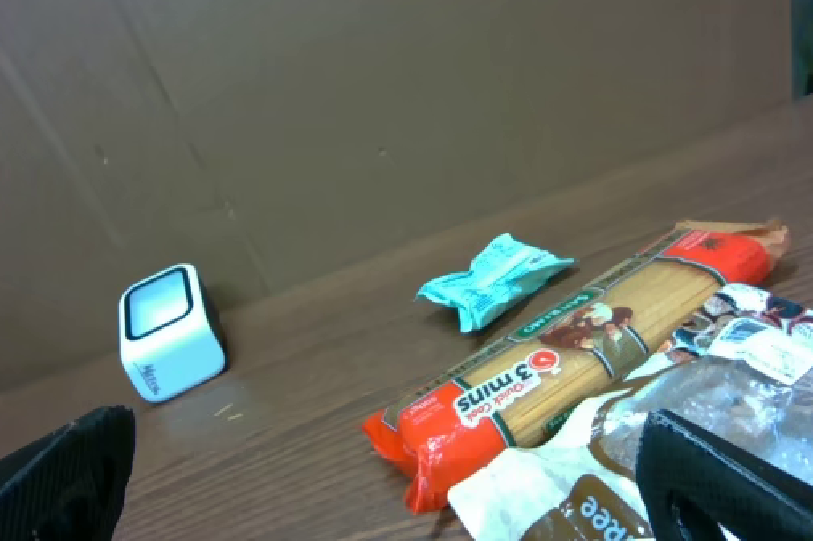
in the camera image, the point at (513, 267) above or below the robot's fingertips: above
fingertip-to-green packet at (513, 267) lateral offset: 11.2 cm right
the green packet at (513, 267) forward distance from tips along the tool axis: 33.9 cm
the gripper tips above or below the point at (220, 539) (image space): above
